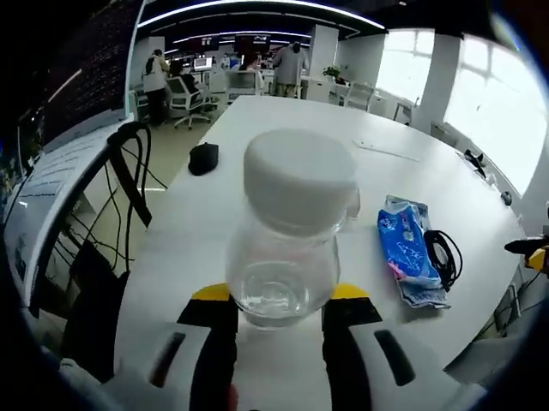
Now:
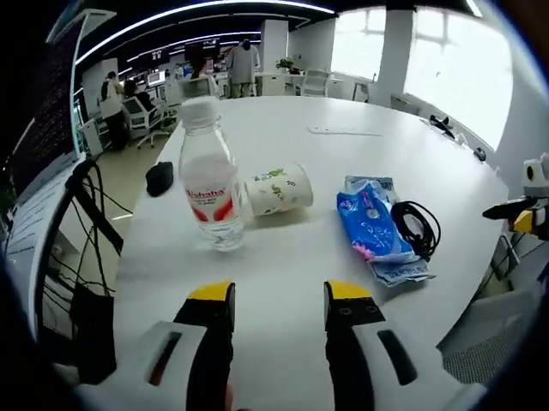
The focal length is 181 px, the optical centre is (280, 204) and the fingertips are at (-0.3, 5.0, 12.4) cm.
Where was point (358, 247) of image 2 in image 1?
[392, 265]
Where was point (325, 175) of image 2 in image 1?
[367, 190]
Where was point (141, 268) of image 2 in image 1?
[166, 243]
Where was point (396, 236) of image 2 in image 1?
[426, 261]
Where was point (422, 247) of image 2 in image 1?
[444, 277]
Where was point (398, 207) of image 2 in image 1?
[430, 234]
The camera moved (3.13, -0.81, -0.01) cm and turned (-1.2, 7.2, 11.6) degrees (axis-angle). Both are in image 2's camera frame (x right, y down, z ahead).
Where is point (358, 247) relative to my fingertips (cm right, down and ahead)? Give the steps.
In image 1: (392, 265)
Lens distortion: too large to triangulate
Estimated depth ≈ 20.2 cm
Right of the camera ≈ 9.5 cm
Down from the camera ≈ 5.4 cm
Offset = (right, down, depth) − fingertips = (9.5, 5.4, 20.2) − (-0.3, 5.0, 12.4) = (9.8, 0.4, 7.8) cm
Between the fingers? no
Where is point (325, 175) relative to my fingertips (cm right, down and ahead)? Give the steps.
In image 1: (367, 190)
Lens distortion: too large to triangulate
Estimated depth ≈ 34.8 cm
Right of the camera ≈ 9.0 cm
Down from the camera ≈ -5.6 cm
Offset = (right, down, depth) − fingertips = (9.0, -5.6, 34.8) − (-0.3, 5.0, 12.4) = (9.3, -10.6, 22.4) cm
Between the fingers? no
